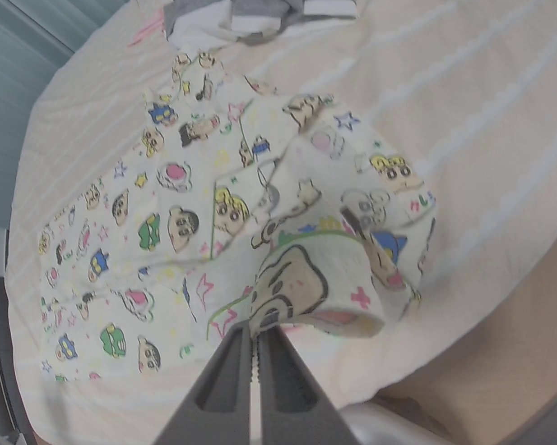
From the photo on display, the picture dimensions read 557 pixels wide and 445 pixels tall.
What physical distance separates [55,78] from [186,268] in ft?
4.317

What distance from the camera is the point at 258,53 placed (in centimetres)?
28.4

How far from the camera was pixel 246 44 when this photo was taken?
11.72 inches

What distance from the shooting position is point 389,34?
23.2cm

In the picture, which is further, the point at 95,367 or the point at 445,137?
the point at 95,367

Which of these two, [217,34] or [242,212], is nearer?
[242,212]

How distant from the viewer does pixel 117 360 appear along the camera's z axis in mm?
228

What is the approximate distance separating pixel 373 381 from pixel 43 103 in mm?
1392

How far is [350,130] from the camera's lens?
218mm

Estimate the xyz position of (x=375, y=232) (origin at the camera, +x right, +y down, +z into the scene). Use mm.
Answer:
(78, 9, 185)

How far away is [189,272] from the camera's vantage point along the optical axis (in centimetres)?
22.6

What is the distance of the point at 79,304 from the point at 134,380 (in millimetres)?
143

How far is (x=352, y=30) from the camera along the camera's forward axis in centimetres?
25.0

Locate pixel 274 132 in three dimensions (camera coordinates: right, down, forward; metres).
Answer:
(-0.003, -0.087, 0.217)

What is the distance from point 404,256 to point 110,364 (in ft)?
1.152

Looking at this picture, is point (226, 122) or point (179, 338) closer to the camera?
point (179, 338)

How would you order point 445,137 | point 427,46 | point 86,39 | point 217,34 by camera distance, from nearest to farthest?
point 445,137 → point 427,46 → point 217,34 → point 86,39

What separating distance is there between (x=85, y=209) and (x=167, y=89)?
25.2 centimetres

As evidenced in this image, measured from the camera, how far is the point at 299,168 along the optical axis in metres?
0.215

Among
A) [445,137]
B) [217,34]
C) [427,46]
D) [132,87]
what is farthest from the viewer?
[132,87]

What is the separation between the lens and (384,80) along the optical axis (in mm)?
222

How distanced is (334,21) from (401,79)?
142mm

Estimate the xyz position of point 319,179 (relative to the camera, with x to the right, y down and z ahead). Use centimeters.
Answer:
(3.7, -3.7, 20.4)
